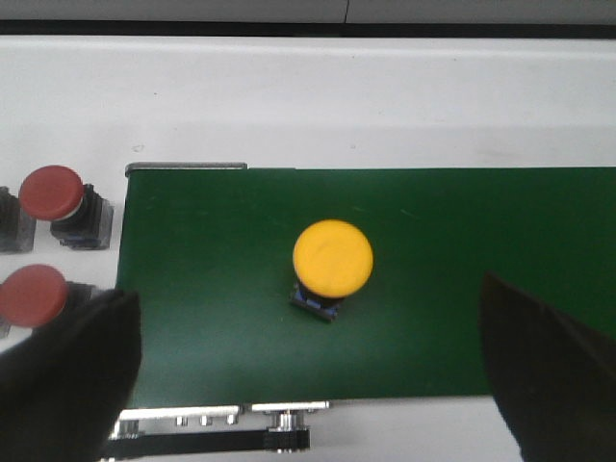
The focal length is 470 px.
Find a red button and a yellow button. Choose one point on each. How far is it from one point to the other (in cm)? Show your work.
Red button: at (35, 293), depth ≈ 27.8 cm
Yellow button: at (332, 252), depth ≈ 23.7 cm
Offset across the image ≈ 17.3 cm
Depth offset = 27.8 - 23.7 = 4.1 cm
Distance = √(offset across the image² + depth offset²) = √(17.3² + 4.1²) = 17.8 cm
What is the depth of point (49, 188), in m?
0.301
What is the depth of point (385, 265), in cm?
30.2
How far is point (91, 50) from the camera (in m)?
0.431
